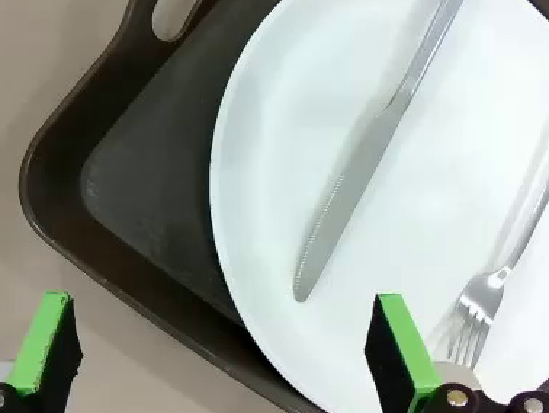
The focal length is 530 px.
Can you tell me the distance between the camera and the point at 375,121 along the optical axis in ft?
0.837

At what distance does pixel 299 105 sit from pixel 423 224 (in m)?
0.088

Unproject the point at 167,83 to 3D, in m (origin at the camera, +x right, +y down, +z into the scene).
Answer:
(-0.051, -0.058, 0.242)

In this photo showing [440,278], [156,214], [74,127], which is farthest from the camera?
[440,278]

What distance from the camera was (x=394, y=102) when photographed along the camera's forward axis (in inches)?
10.07

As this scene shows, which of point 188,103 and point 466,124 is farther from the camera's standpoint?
point 466,124

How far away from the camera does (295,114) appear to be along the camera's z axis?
24.2 cm

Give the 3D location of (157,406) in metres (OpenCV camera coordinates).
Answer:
(-0.055, 0.097, 0.236)

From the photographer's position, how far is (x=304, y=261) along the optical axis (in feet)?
0.795

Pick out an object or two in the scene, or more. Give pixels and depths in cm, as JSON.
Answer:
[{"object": "fork", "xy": [529, 207], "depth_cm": 27.9}, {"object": "knife", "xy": [384, 143], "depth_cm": 25.4}]

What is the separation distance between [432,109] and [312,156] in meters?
0.073

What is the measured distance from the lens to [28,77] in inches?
8.81

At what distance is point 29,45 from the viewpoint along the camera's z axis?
0.736ft

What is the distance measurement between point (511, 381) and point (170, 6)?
275 millimetres

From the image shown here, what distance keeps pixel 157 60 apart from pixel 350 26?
0.318 ft

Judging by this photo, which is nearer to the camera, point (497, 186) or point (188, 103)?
point (188, 103)

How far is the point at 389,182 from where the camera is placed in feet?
0.847

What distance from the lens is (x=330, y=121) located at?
0.816ft
